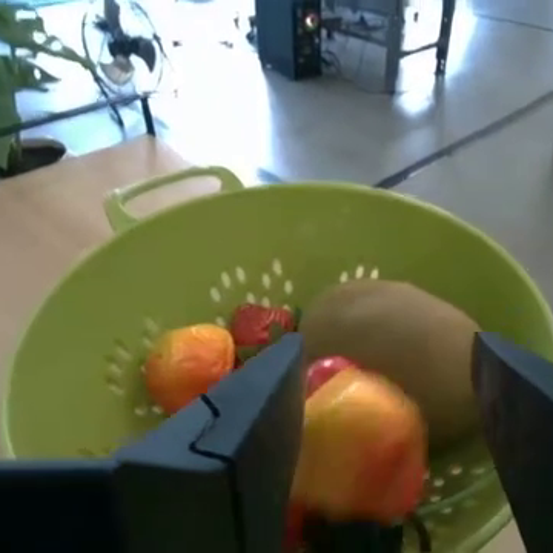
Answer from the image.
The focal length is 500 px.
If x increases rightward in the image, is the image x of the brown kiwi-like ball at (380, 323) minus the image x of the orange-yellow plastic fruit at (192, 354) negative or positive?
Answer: Positive.
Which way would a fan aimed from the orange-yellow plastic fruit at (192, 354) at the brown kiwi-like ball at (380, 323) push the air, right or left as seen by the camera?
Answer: Right.
